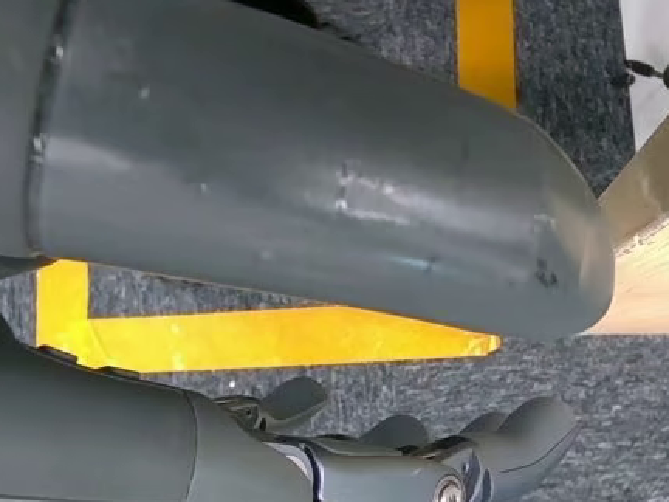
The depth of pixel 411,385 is 688 mm.
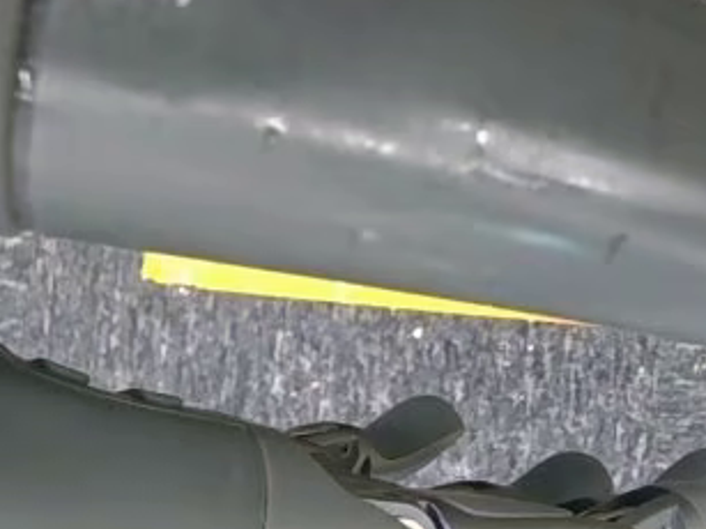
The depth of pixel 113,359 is 809 mm.
